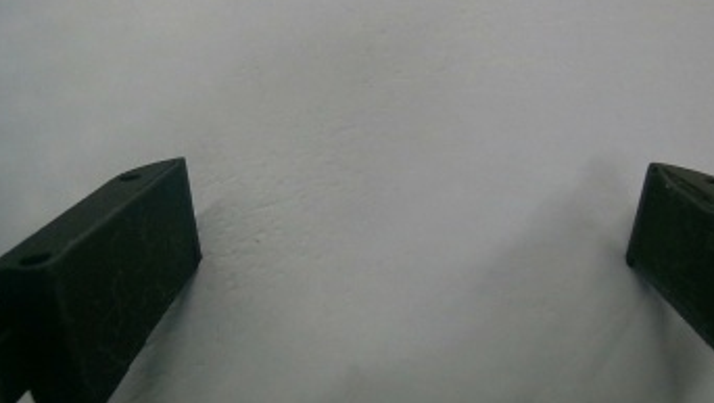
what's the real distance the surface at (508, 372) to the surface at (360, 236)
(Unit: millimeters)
41 mm
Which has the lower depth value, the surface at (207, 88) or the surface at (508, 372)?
the surface at (508, 372)
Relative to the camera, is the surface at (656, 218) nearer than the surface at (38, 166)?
yep
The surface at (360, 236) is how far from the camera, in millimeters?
100 mm
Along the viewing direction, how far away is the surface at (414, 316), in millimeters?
93 mm
